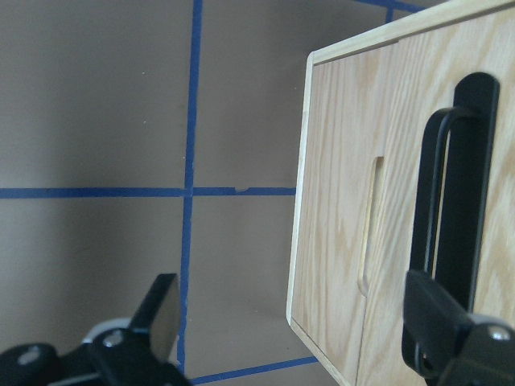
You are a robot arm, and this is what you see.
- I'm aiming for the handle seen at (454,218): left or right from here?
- right
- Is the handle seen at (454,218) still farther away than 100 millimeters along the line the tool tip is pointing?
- no
